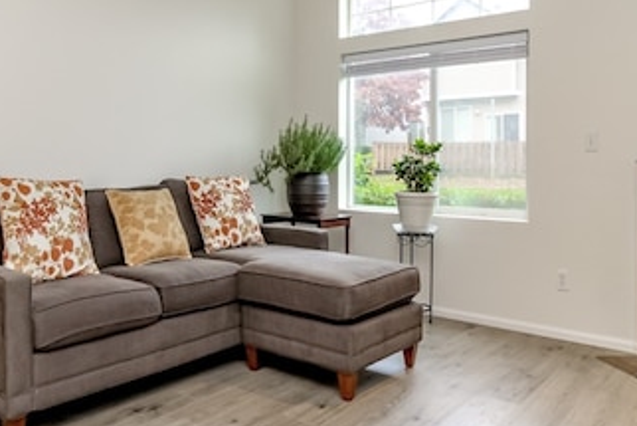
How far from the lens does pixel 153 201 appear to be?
3.24 meters

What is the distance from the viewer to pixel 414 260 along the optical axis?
426 cm

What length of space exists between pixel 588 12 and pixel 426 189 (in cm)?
138

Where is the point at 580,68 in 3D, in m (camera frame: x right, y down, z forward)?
(1.50, -0.84, 3.55)

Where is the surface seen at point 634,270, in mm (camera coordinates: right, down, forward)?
(1698, 297, 3467)

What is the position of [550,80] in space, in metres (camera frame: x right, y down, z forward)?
(1.37, -0.80, 3.66)

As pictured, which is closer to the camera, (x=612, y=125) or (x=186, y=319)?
(x=186, y=319)

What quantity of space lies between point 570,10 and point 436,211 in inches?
58.2

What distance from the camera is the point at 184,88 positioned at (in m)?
3.91

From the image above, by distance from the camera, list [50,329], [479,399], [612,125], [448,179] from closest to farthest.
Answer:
[50,329]
[479,399]
[612,125]
[448,179]

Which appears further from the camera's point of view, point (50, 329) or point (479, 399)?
point (479, 399)

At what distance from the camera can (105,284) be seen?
2.52 metres

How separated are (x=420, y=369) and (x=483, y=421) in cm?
61

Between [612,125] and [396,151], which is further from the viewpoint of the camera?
[396,151]

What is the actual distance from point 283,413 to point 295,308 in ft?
1.52

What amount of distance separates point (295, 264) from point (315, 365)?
47cm

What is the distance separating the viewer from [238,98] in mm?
4334

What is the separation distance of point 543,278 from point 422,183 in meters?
0.90

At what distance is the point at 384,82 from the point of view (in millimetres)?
4426

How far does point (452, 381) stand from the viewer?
3.00 m

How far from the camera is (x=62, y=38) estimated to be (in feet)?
10.4

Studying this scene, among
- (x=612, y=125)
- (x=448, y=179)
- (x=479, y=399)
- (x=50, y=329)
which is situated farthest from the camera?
(x=448, y=179)

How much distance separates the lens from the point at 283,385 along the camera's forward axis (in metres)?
2.89
